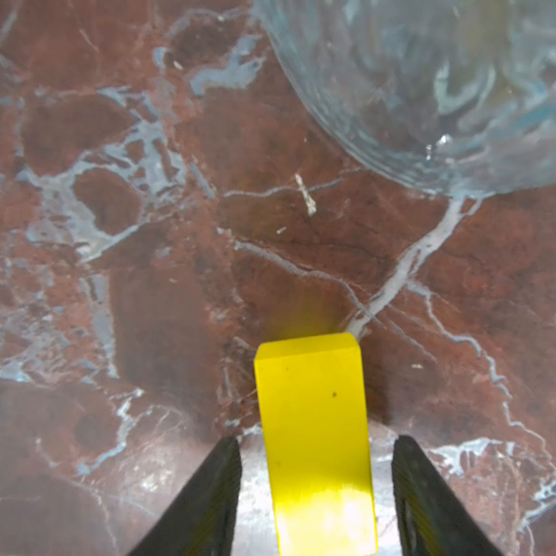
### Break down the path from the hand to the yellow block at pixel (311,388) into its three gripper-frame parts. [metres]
You'd move 0.002 m to the left, 0.024 m up and 0.001 m forward.

